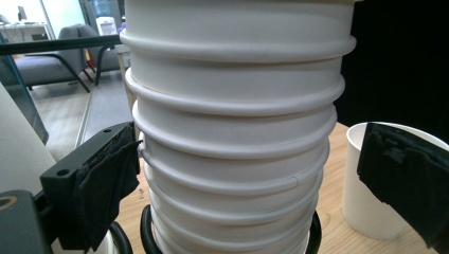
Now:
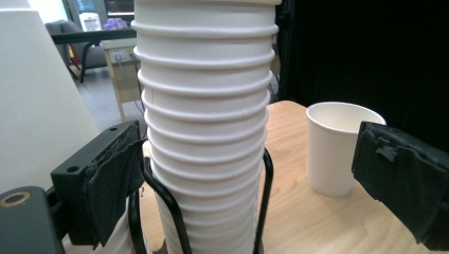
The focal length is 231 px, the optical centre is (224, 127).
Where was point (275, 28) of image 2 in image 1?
[352, 42]
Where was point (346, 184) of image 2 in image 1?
[394, 226]
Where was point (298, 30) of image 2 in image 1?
hidden
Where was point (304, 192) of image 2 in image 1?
[340, 230]
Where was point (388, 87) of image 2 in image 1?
[417, 94]
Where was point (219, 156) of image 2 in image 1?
[255, 239]
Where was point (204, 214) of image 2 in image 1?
out of view
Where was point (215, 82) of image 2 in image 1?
[256, 135]
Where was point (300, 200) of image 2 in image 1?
[336, 242]
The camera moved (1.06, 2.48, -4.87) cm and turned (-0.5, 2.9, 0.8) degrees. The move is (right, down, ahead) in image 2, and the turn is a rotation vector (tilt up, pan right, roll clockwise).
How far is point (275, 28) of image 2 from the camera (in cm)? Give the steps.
Same point in image 1: (352, 42)
Lens distortion: small
Without the rotation = (352, 42) rotated by (0.5, -2.9, -0.8) degrees = (336, 40)
Shift in x = 336 - 275 = 61 px
Pixels from centre = 336 - 224 = 112 px
Depth = (focal length * move right - pixels from centre * move ahead) / shift = (231 * 1.06 - 112 * (-4.87)) / 61 = (244.86 - (-545.44)) / 61 = 790.3 / 61 = 13.0 cm
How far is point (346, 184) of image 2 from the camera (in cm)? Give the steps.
Same point in image 1: (394, 226)
Lens distortion: small
Without the rotation = (394, 226) rotated by (0.5, -2.9, -0.8) degrees = (377, 218)
Shift in y = 218 - 184 = 34 px
Pixels from centre = 218 - 127 = 91 px
Depth = (focal length * move down - pixels from centre * move ahead) / shift = (231 * 2.48 - 91 * (-4.87)) / 34 = (572.88 - (-443.17)) / 34 = 1016.05 / 34 = 29.9 cm
